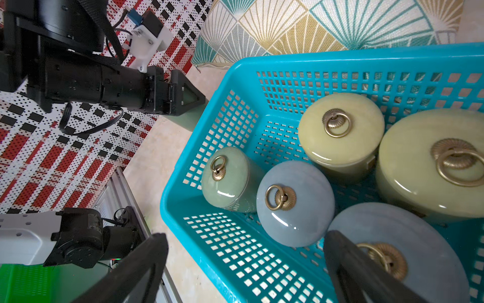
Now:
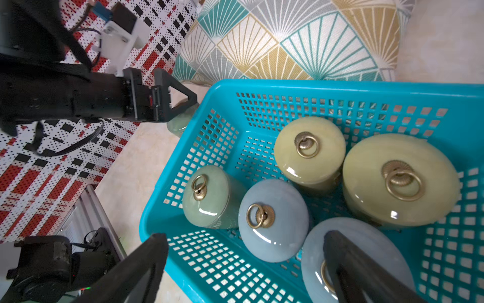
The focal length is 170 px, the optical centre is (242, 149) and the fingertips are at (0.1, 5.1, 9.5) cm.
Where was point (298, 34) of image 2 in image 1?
out of view
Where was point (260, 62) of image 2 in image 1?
[286, 36]
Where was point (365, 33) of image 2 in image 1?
out of view
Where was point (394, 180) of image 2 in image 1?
[448, 162]
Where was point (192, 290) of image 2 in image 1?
[209, 267]
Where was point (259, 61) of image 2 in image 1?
[285, 34]
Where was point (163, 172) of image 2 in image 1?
[182, 153]
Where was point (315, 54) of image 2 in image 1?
[352, 18]
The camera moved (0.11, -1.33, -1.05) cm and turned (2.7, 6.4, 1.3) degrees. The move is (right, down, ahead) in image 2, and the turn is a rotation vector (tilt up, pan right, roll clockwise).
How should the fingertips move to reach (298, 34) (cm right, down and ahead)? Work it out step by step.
Match in image 1: out of view, so can't triangulate
Depth by eye ≈ 21.3 cm
Right of the camera ≈ 7.0 cm
Down from the camera ≈ -13.5 cm
Offset = (right, down, depth) - fingertips = (7.0, -13.5, 21.3) - (0.1, 5.1, 9.5) = (6.9, -18.6, 11.8) cm
Would closing now pinch that exact spot? no
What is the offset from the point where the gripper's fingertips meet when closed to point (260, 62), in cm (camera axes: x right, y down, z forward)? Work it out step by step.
Match in image 1: (286, 36)
Lens distortion: small
Without the rotation = (286, 36) rotated by (-2.7, -6.4, -1.3) degrees = (263, 49)
Disparity in y = 49 - 62 = -13 px
Pixels from centre = 49 - 149 = -100 px
Depth = (focal length * move down - pixels from centre * move ahead) / disparity = (170 * (-1.33) - (-100) * (-1.05)) / (-13) = (-226.1 - 105) / (-13) = -331.1 / (-13) = 25.5 cm
Right of the camera ≈ 2.8 cm
Down from the camera ≈ -12.1 cm
Offset = (right, down, depth) - fingertips = (2.8, -12.1, 25.5) - (0.1, 5.1, 9.5) = (2.7, -17.2, 16.0) cm
Would closing now pinch that exact spot? no
